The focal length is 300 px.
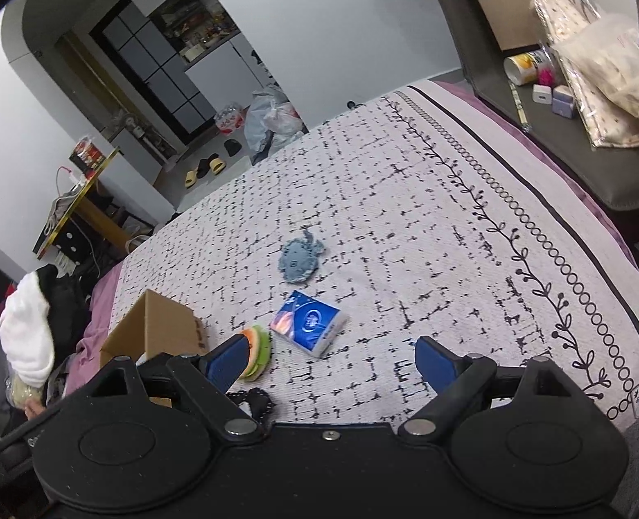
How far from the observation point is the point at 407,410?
0.220 m

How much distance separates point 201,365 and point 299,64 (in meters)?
1.499

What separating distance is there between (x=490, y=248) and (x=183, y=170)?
9.199ft

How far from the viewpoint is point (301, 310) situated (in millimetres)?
316

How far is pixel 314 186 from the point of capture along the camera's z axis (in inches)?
18.92

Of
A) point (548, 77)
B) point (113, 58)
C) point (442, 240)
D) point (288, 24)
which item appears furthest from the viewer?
point (113, 58)

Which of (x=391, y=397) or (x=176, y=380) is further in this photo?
(x=391, y=397)

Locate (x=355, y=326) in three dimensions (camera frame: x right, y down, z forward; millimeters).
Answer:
(35, 67, 298)

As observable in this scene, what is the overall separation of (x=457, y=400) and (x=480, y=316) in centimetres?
19.8

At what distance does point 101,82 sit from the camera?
2.206m

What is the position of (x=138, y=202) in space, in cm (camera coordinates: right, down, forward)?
(-115.7, -36.4, 167.5)

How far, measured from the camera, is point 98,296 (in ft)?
2.493

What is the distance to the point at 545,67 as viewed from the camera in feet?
1.216

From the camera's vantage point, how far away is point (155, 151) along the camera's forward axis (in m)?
2.795

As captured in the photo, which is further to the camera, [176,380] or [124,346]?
[124,346]

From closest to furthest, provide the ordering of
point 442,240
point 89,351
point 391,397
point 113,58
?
1. point 391,397
2. point 442,240
3. point 89,351
4. point 113,58

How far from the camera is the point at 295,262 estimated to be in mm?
374

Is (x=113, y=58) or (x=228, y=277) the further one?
(x=113, y=58)

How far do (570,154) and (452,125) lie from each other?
0.182m

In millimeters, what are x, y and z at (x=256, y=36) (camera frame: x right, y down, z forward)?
(-300, -1022, 1102)

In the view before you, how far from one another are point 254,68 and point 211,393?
2.748m

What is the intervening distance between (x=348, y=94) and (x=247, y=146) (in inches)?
36.76

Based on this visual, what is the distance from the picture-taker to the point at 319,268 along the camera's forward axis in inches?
14.53
